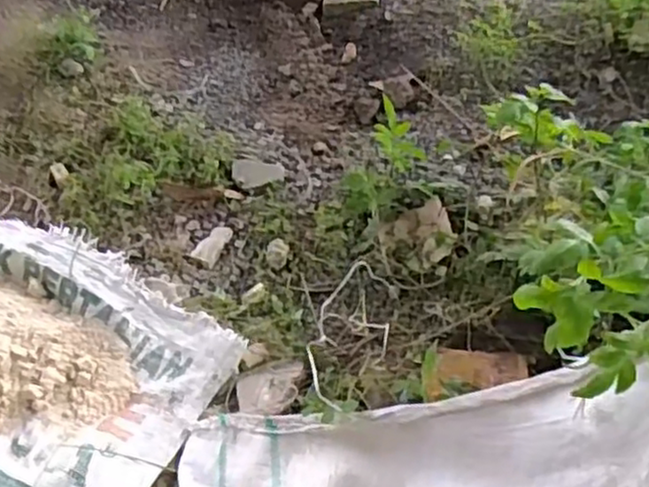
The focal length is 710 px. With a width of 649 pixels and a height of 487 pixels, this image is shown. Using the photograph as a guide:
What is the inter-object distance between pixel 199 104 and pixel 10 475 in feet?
2.108

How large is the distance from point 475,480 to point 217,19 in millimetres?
975

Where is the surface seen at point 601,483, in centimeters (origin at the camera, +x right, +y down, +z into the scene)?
(22.9, 19.9, 60.2)

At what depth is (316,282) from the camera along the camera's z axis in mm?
888

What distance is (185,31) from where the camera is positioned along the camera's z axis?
4.208ft

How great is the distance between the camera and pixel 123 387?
79.8 cm

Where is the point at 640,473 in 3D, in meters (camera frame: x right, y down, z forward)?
(0.250, 0.182, 0.578)

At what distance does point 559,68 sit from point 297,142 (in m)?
0.427

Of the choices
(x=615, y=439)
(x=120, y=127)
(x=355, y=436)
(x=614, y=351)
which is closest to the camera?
(x=614, y=351)

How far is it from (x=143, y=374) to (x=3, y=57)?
659mm

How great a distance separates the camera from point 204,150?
1.027 m

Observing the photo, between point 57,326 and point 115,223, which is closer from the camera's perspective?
point 57,326

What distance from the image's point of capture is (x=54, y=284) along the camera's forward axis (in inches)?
33.25

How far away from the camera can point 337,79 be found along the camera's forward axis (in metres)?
1.182

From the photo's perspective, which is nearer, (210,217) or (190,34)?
(210,217)

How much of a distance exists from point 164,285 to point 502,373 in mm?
413

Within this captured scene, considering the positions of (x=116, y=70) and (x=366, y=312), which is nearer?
(x=366, y=312)

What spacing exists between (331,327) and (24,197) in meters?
0.486

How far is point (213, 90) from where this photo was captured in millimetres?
1165

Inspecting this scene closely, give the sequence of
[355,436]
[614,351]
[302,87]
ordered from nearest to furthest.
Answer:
[614,351] → [355,436] → [302,87]

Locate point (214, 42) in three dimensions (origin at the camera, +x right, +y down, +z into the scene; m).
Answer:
(-0.199, -0.365, 1.277)

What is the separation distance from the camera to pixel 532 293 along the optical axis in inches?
20.03

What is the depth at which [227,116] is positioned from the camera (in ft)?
3.635
